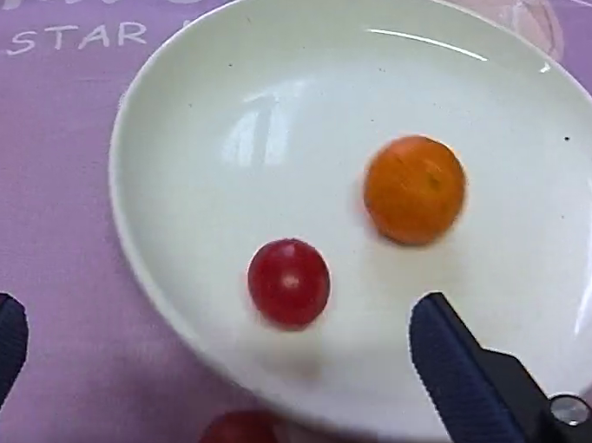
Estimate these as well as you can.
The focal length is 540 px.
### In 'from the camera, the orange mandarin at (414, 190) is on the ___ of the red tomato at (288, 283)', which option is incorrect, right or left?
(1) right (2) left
(2)

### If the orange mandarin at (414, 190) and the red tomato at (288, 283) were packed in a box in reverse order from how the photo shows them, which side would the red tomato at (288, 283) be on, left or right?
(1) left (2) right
(2)

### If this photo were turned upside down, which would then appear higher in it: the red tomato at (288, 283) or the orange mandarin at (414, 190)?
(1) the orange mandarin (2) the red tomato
(2)

